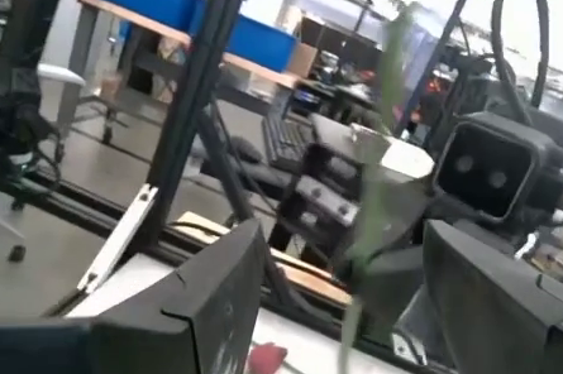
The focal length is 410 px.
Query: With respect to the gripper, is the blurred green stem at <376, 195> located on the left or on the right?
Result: Right
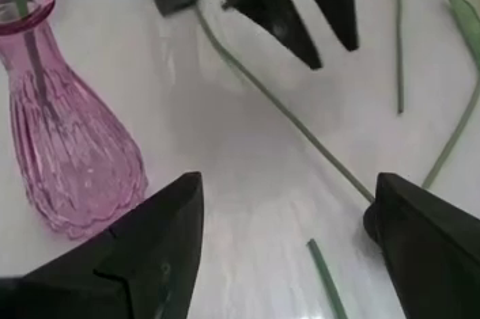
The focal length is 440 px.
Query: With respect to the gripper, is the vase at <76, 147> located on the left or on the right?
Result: Left
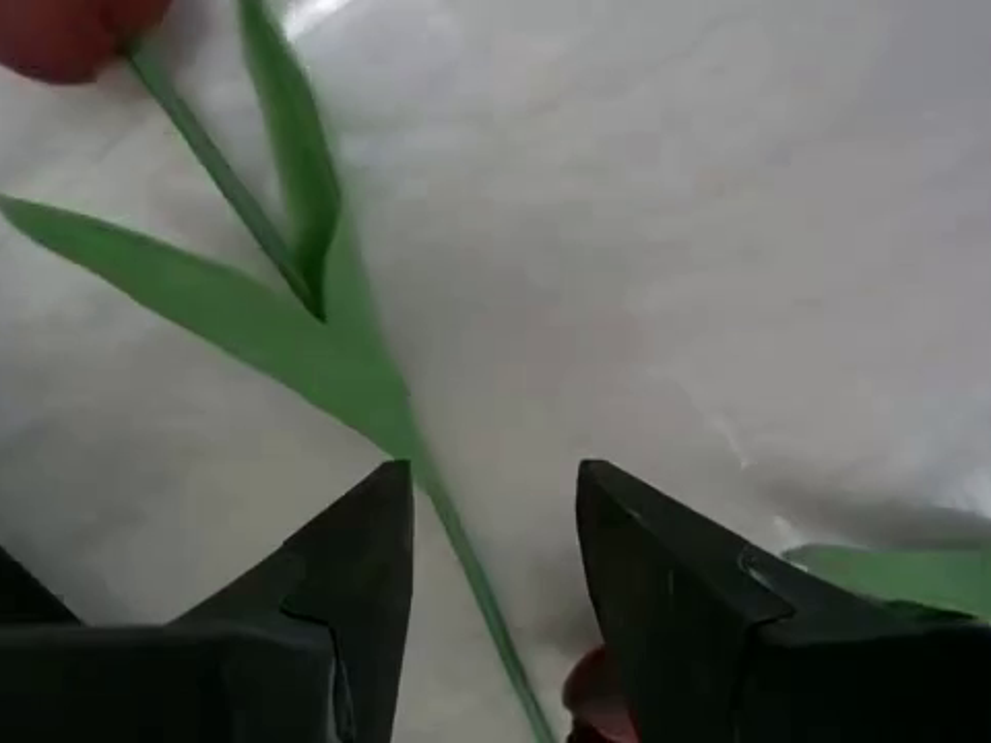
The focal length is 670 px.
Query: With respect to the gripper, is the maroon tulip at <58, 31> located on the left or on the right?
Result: Left
